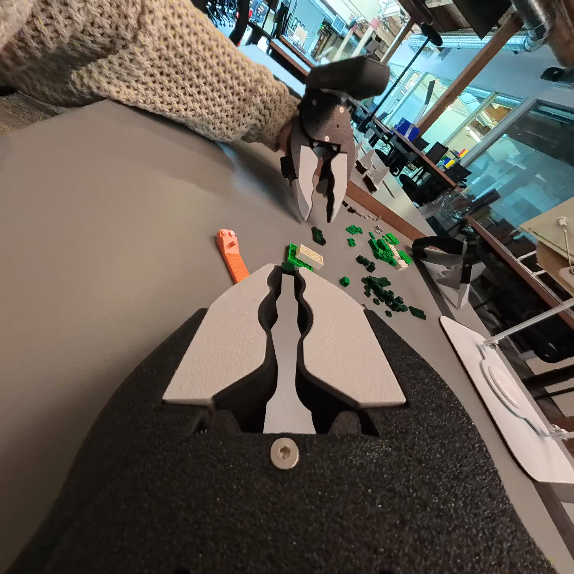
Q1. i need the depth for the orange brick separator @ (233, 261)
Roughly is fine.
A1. It's roughly 21 cm from the lens.

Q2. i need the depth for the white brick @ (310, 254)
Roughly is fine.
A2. It's roughly 27 cm from the lens.

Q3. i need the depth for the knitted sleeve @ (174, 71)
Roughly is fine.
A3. It's roughly 27 cm from the lens.

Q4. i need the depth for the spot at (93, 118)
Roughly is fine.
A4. It's roughly 23 cm from the lens.

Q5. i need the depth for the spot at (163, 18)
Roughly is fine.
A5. It's roughly 24 cm from the lens.

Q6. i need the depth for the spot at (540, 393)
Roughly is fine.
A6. It's roughly 221 cm from the lens.

